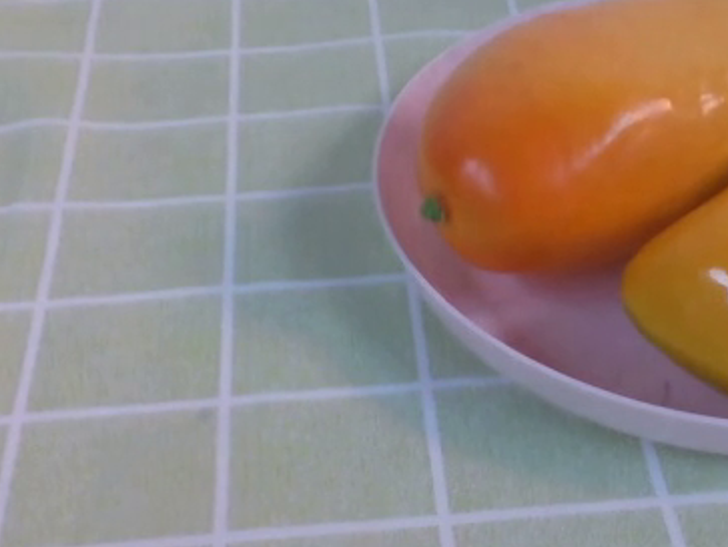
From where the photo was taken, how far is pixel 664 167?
278 millimetres

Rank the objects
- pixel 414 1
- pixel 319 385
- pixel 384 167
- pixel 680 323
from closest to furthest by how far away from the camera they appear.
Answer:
pixel 680 323 → pixel 319 385 → pixel 384 167 → pixel 414 1

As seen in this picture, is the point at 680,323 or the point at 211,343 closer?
the point at 680,323

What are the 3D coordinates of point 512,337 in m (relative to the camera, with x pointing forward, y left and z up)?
(0.295, -0.036, -0.016)

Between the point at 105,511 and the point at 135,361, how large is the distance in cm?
4.5

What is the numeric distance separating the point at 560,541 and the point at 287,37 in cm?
21.9

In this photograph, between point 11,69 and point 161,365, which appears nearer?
point 161,365

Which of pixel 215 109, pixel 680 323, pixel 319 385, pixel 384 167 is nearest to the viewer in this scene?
pixel 680 323

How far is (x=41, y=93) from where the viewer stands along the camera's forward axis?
15.36 inches

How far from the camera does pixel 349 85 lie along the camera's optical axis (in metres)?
0.39

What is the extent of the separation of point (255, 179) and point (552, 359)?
0.11 metres

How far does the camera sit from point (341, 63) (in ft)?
1.30

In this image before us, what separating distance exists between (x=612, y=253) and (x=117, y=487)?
0.13m

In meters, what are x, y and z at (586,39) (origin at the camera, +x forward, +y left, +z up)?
(0.291, -0.054, 0.057)

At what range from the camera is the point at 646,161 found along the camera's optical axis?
276 millimetres

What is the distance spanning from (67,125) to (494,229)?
159 millimetres

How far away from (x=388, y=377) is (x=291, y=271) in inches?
1.84

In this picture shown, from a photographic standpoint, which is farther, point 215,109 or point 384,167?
point 215,109

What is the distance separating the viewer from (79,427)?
0.930 feet

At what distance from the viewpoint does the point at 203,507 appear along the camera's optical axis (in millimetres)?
265

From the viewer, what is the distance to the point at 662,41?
28.9 centimetres

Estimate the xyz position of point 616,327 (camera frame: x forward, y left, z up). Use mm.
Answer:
(296, -62, -13)

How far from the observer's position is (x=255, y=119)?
37.5cm
